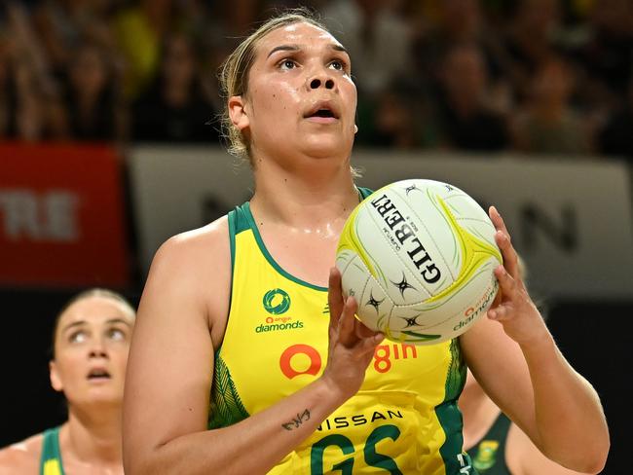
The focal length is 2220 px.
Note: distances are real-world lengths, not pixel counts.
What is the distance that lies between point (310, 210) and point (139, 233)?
5.81 metres

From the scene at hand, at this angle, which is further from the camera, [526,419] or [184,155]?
[184,155]

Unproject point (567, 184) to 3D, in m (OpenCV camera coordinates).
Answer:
(1.42, -0.30, 12.54)

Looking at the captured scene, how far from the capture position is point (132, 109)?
11.7m

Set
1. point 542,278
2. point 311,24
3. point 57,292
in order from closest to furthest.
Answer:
1. point 311,24
2. point 57,292
3. point 542,278

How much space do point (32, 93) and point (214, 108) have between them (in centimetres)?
110

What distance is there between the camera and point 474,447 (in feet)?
25.1

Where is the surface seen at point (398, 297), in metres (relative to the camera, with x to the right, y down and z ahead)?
(0.15, 0.11, 4.18)

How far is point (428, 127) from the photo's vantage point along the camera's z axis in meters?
13.3

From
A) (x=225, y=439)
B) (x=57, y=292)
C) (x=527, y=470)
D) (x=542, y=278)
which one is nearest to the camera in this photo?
(x=225, y=439)

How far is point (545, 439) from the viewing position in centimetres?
471

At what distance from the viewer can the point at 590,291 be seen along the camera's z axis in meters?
12.5

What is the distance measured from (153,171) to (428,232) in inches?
277

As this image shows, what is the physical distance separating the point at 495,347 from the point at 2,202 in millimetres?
5890

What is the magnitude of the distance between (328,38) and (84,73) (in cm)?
617

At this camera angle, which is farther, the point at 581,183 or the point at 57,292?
the point at 581,183

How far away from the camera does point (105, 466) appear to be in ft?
26.3

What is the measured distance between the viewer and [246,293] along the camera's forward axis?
488 cm

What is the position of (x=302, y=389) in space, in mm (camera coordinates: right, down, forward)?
(-28, 300, 4367)

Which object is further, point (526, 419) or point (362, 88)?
point (362, 88)

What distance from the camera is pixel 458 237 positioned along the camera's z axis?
4.26m

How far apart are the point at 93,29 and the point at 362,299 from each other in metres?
8.23

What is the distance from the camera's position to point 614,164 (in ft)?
41.7
